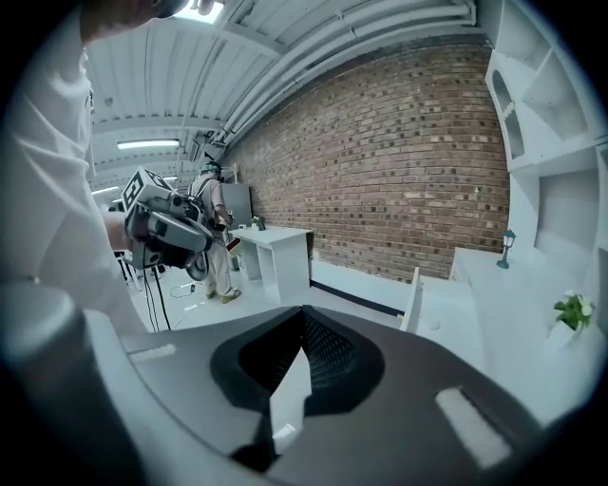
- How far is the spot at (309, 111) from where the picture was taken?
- Looks like 1.325 m.
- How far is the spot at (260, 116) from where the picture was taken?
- Looks like 1.863 m.
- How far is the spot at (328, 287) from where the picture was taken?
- Looks like 1.673 m.
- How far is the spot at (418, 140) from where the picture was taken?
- Looks like 0.774 m.
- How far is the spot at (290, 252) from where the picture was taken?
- Looks like 1.486 m.
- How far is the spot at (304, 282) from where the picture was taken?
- Looks like 1.713 m.
